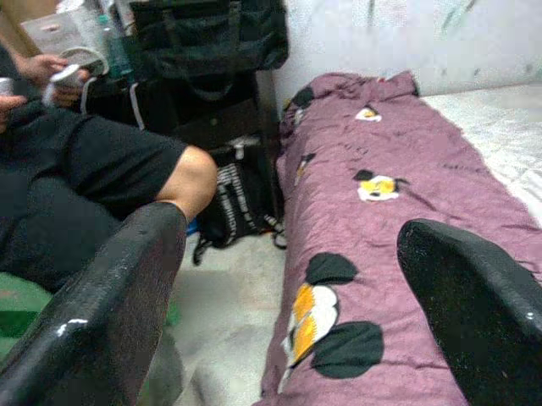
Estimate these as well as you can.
Identify the one closer to the camera: the point at (x=319, y=101) or the point at (x=334, y=132). the point at (x=334, y=132)
Tell me the distance from the camera to the point at (x=390, y=139). roughly 39.0 inches
Could you estimate how far the point at (x=96, y=290) is from the camera? roughly 2.3 inches
